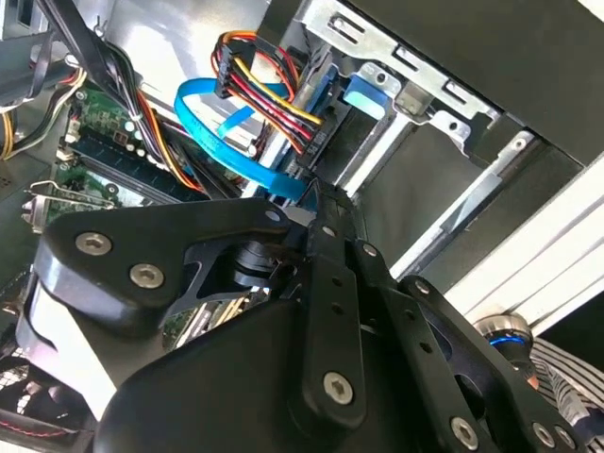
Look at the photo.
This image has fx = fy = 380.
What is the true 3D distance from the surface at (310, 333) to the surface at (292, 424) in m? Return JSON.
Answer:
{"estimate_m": 0.017}
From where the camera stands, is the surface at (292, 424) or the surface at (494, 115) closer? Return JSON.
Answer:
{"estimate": "surface at (292, 424)"}
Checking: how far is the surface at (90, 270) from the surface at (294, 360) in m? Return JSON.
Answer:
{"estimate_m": 0.042}
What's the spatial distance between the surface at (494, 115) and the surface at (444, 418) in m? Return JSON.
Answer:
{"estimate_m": 0.113}
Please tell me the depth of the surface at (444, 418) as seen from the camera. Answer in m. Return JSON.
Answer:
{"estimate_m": 0.069}
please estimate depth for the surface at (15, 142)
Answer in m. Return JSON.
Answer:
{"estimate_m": 0.315}
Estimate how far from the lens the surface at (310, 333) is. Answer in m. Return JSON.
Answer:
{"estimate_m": 0.075}
